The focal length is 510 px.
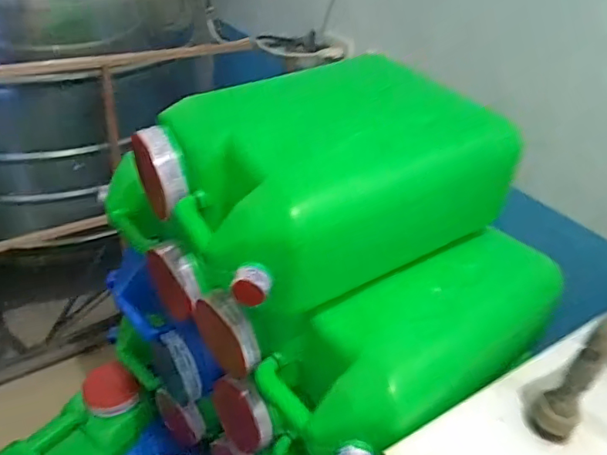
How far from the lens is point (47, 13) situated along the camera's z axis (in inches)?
51.71

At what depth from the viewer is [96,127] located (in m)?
1.32

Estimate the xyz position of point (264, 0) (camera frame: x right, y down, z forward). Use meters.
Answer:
(-0.113, -0.657, 1.478)

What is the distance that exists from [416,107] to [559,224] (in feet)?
1.63

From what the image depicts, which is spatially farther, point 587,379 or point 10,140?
point 10,140

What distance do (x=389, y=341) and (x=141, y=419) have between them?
0.66 metres

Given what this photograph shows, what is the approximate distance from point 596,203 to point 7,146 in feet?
4.58

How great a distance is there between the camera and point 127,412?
1044 mm

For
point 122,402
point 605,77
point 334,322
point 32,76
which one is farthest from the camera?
point 32,76

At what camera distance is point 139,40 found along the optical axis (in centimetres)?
140.3

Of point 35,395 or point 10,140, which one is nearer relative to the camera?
point 10,140

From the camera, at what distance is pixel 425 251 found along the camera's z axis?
671 millimetres

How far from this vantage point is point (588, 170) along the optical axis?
0.92m

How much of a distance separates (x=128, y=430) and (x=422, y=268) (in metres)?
0.72

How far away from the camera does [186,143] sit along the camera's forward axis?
0.63 metres

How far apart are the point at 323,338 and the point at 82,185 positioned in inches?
40.33

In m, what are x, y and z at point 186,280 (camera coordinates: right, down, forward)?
(-0.164, 0.074, 0.714)

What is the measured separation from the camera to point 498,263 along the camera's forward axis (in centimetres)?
67.8

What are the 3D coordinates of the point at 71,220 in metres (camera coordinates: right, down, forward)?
(-0.660, -0.019, 1.455)

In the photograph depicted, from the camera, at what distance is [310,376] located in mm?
668

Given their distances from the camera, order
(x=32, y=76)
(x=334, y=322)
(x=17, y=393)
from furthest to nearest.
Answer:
1. (x=17, y=393)
2. (x=32, y=76)
3. (x=334, y=322)

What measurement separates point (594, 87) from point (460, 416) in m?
0.63

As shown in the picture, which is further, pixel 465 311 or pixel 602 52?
pixel 602 52
